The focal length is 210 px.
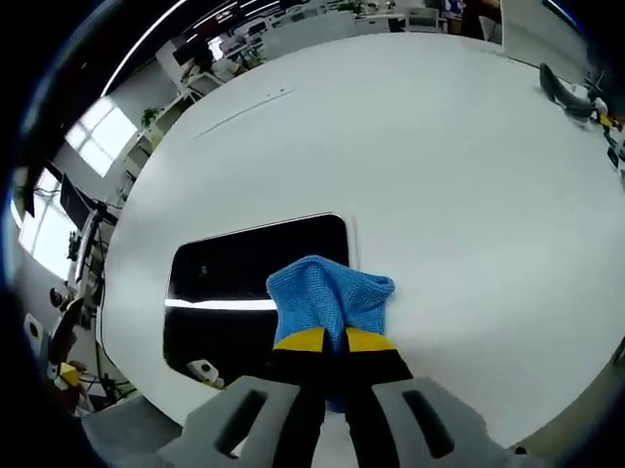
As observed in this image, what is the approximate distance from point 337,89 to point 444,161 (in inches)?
9.41

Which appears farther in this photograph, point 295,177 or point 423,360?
point 295,177

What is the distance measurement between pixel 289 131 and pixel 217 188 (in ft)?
0.423

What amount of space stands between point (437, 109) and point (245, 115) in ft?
1.139

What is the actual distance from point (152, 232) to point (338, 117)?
0.359 m

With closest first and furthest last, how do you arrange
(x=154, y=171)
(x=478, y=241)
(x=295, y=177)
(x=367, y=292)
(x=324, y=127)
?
(x=367, y=292)
(x=478, y=241)
(x=295, y=177)
(x=324, y=127)
(x=154, y=171)

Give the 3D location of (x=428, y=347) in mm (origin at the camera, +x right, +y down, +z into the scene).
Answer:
(72, 75, 113)

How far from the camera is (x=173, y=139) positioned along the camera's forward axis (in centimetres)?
48.0

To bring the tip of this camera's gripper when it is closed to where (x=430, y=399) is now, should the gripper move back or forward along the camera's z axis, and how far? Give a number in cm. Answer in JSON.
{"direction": "back", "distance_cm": 8.2}

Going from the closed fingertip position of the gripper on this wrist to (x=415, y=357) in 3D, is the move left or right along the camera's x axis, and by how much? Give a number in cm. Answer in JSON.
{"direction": "right", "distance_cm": 5.1}

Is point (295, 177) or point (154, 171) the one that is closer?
point (295, 177)

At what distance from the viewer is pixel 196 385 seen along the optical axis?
0.138m

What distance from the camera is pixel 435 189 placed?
0.160 meters

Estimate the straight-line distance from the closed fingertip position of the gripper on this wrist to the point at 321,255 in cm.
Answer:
5.2

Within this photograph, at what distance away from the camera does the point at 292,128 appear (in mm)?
261

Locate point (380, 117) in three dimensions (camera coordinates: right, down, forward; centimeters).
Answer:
(7.2, -15.3, 22.2)

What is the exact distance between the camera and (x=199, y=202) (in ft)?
0.828

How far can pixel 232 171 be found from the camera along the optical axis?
0.257 metres

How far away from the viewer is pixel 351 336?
9.5 centimetres

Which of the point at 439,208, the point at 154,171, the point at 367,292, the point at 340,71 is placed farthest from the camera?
the point at 154,171

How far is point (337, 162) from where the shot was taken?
0.670 feet

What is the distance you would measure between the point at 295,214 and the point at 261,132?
190 mm

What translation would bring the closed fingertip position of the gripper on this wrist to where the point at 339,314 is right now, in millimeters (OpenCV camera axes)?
(-3, -14, -22)

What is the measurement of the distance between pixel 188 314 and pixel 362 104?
0.344 m

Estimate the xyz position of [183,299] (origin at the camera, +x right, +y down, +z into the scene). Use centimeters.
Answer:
(-15.6, 6.9, 18.2)

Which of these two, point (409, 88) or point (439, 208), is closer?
point (439, 208)

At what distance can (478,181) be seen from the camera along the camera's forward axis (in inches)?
5.92
